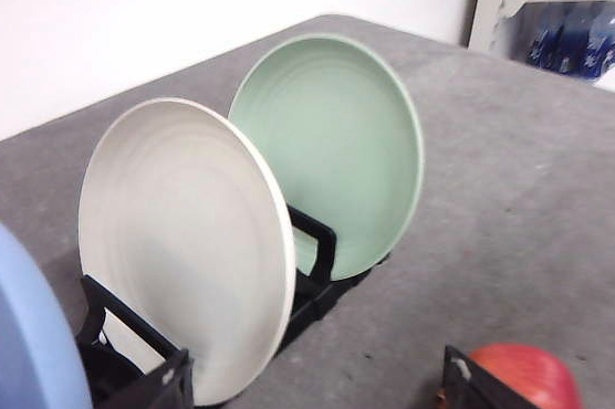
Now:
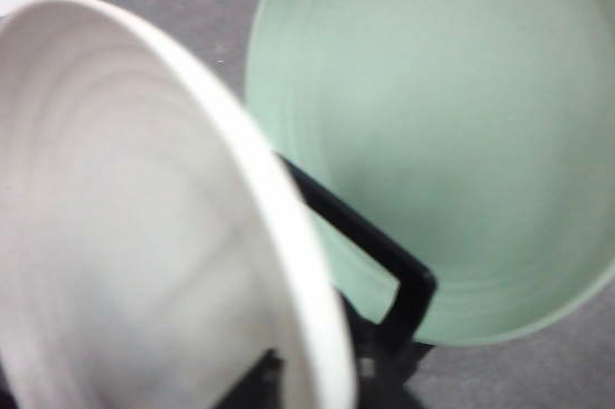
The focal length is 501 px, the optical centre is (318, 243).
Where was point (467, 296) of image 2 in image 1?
[355, 250]
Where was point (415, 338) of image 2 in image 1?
[330, 278]
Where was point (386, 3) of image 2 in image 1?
[299, 105]
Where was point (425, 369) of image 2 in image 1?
[340, 305]
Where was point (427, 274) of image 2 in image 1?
[330, 232]
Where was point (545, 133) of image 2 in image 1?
[380, 160]
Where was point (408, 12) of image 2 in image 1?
[311, 109]
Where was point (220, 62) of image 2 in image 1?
hidden
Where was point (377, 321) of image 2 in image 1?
[309, 274]
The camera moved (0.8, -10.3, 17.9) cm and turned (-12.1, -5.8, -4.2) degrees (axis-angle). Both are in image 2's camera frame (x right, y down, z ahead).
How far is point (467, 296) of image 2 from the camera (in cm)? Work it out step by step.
Match in image 1: (355, 250)
Lens distortion: small
Corrected for the turn = (355, 250) rotated by (12.1, 5.8, 4.2) degrees = (411, 147)
Disparity in y = 147 - 296 = -149 px
Pixels from centre = 147 - 243 = -96 px
Depth = (focal length * move down - pixels from centre * move ahead) / disparity = (501 * (-10.3) - (-96) * 17.9) / (-149) = (-5160.3 - (-1718.4)) / (-149) = -3441.9 / (-149) = 23.1 cm
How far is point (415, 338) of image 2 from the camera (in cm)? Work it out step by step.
Match in image 1: (330, 278)
Lens distortion: small
Corrected for the turn = (330, 278) rotated by (12.1, 5.8, 4.2) degrees = (383, 174)
Disparity in y = 174 - 338 = -164 px
Pixels from centre = 174 - 243 = -69 px
Depth = (focal length * move down - pixels from centre * move ahead) / disparity = (501 * (-10.3) - (-69) * 17.9) / (-164) = (-5160.3 - (-1235.1)) / (-164) = -3925.2 / (-164) = 23.9 cm
